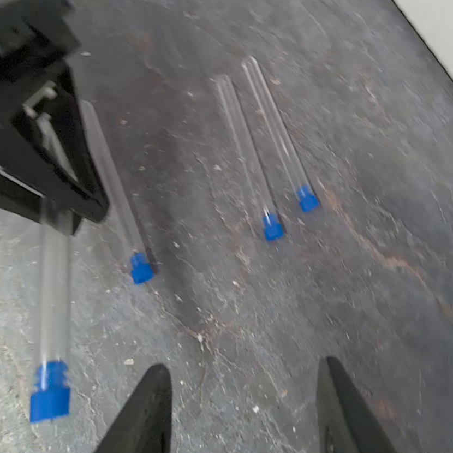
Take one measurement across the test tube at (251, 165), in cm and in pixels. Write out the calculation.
Physical size: about 16.4 cm
Edges: (222, 75), (276, 239)
Size in the image = sqrt((276 - 222)^2 + (239 - 75)^2) = 173 px
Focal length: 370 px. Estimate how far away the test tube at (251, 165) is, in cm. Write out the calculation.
Depth = focal length * physical size / size in the image = 370 * 16.4 / 173 = 35.1 cm
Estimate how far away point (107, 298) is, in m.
0.286
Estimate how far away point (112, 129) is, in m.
0.335
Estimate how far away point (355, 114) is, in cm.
38.8
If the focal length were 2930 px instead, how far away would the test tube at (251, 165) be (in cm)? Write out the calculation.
Depth = focal length * physical size / size in the image = 2930 * 16.4 / 173 = 277.8 cm
